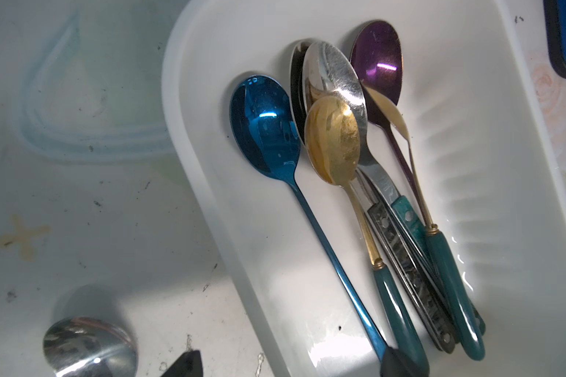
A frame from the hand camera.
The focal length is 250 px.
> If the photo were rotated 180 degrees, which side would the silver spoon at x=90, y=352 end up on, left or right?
right
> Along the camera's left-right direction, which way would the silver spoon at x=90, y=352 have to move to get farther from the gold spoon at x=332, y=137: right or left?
left
